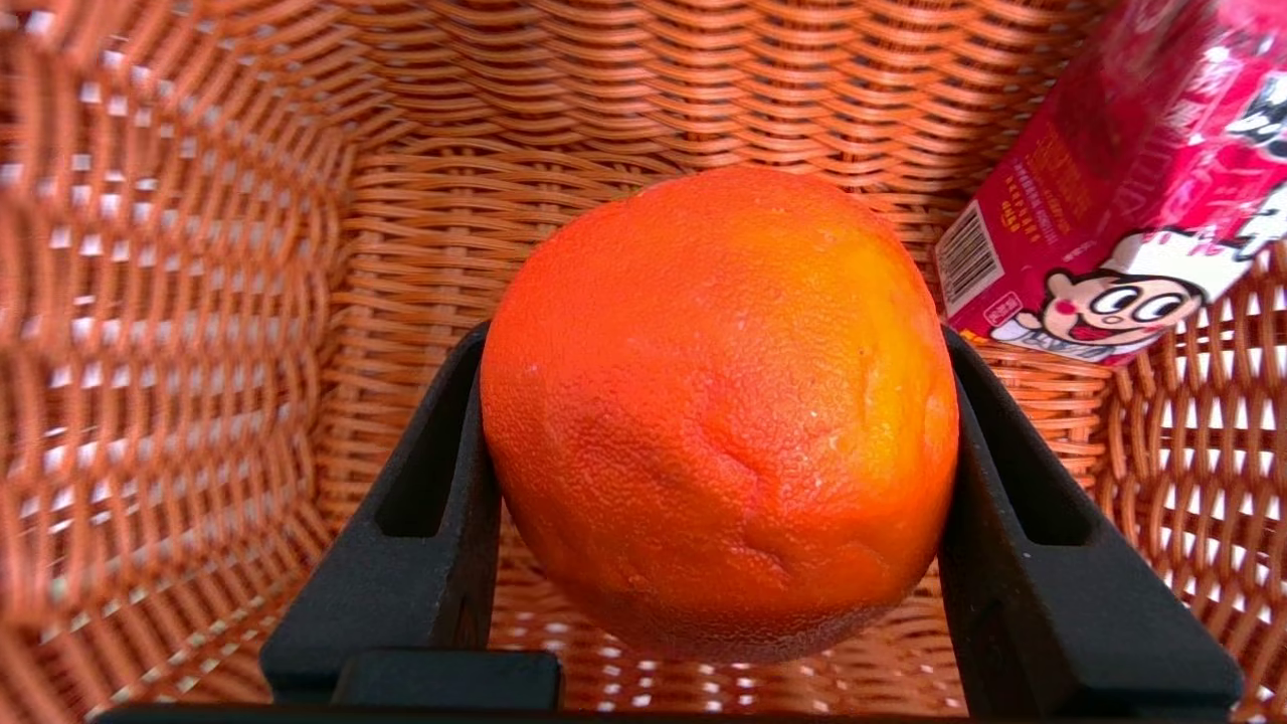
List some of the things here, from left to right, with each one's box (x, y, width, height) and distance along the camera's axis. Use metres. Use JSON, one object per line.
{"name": "brown wicker basket", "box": [0, 0, 1287, 722], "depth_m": 0.156}
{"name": "red drink carton", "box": [935, 0, 352, 365], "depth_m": 0.117}

